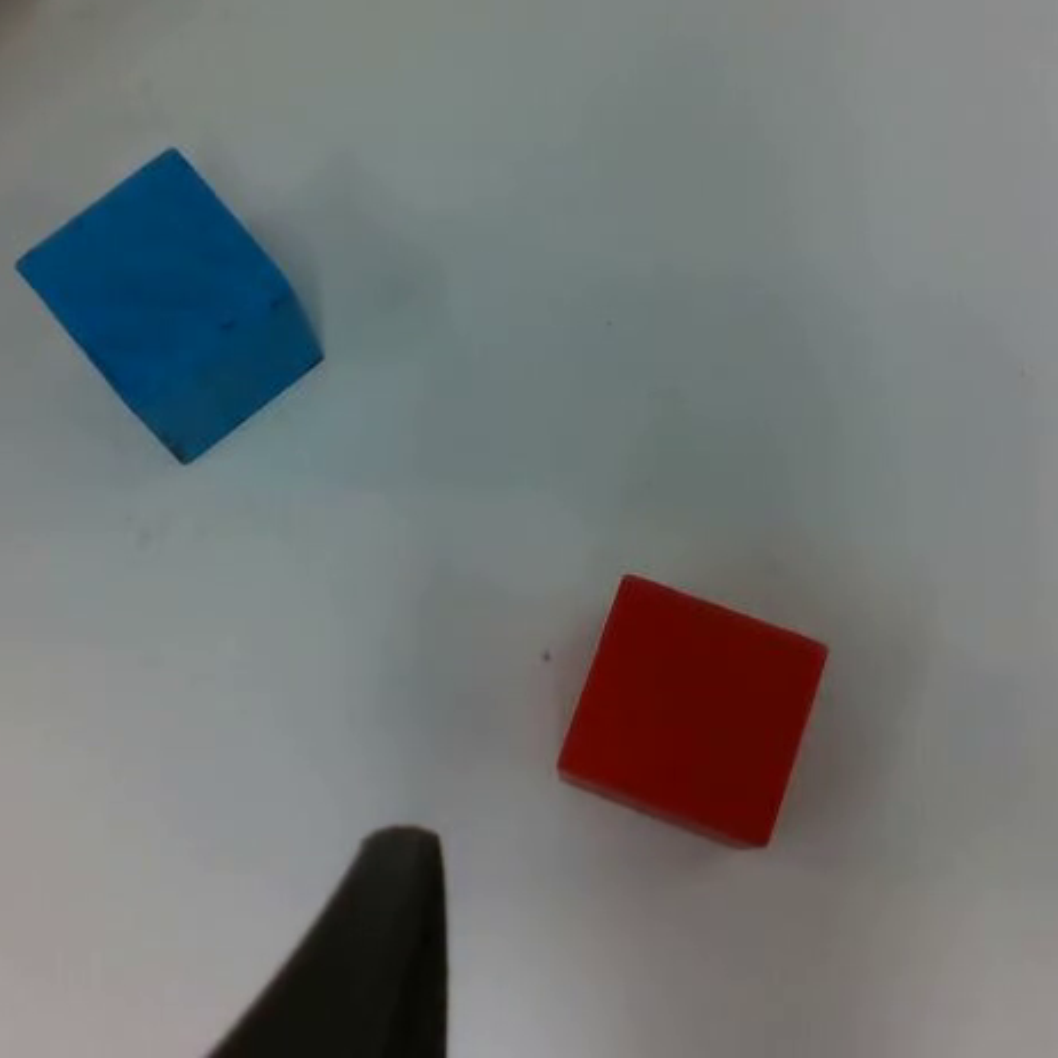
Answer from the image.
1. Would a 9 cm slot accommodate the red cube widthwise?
yes
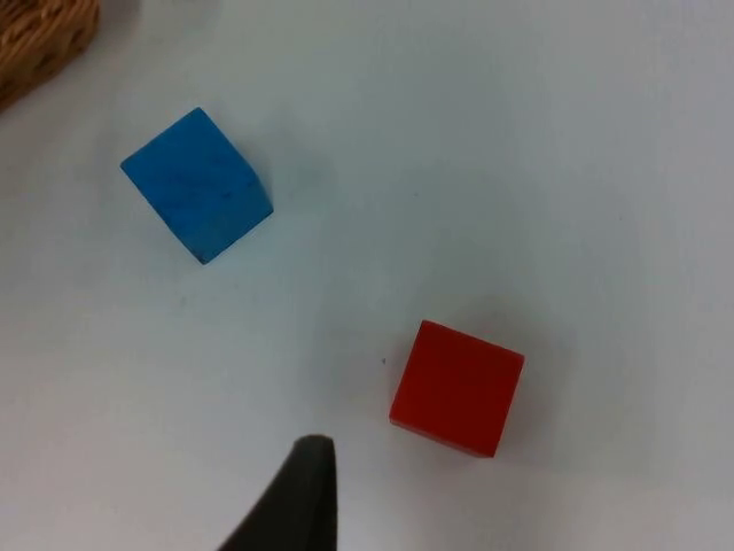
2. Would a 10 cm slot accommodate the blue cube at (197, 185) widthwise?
yes
